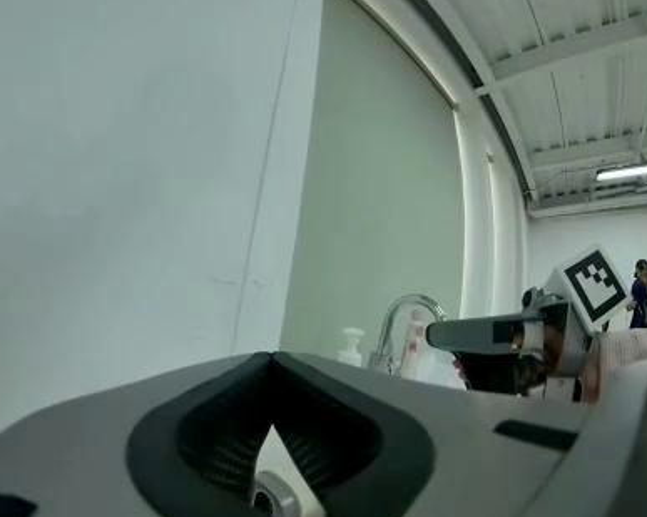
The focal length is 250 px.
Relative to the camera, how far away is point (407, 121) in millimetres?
1146

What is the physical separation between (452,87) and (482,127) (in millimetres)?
372

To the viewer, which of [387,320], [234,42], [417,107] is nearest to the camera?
[234,42]

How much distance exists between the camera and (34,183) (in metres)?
0.184

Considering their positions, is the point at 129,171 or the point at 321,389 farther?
the point at 129,171

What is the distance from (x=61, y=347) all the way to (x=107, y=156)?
27.7cm

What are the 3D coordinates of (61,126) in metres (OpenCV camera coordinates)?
(-0.353, -0.180, 0.200)

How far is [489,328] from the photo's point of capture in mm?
205

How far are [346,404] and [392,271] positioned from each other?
3.062ft

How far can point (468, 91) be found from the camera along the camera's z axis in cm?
159.1

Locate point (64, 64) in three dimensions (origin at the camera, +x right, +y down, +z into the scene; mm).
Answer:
(-371, -289, 183)

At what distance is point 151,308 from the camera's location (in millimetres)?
304

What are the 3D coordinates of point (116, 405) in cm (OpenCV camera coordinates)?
(-5.8, 4.6, 5.4)

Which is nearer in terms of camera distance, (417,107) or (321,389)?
(321,389)

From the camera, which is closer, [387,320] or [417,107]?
[387,320]

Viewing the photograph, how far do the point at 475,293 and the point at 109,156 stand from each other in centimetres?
185.3

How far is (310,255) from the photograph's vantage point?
0.685 metres

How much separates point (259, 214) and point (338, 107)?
0.601 m

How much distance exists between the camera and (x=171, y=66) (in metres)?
0.302

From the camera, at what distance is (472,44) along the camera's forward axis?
1271mm

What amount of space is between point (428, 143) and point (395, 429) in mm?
1527

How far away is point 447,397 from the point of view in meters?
0.077

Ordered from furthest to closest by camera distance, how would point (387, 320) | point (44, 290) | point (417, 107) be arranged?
point (417, 107) → point (387, 320) → point (44, 290)
